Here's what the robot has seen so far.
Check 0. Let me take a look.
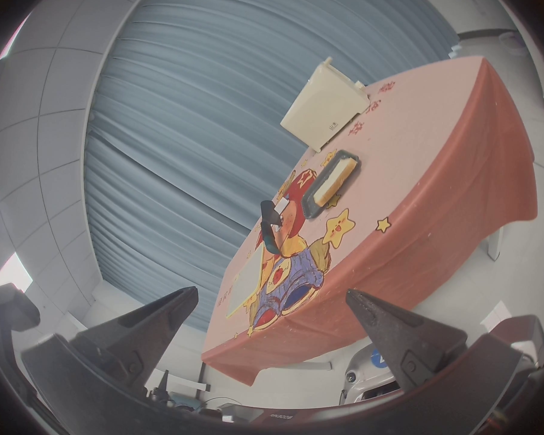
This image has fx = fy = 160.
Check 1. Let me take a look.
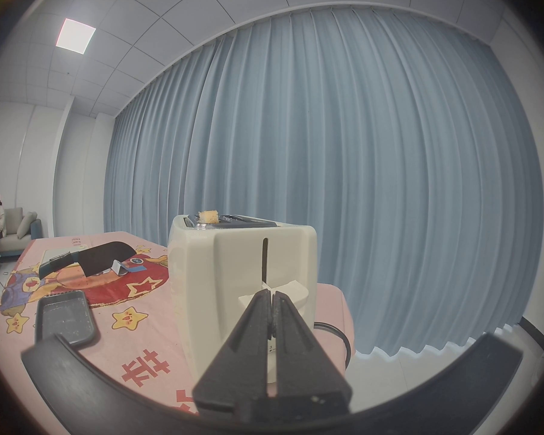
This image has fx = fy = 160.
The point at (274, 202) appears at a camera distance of 0.91 meters.
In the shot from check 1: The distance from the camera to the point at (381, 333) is 0.72 meters.
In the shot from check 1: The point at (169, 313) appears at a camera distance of 0.20 meters.
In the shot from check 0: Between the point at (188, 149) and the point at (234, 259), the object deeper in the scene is the point at (188, 149).
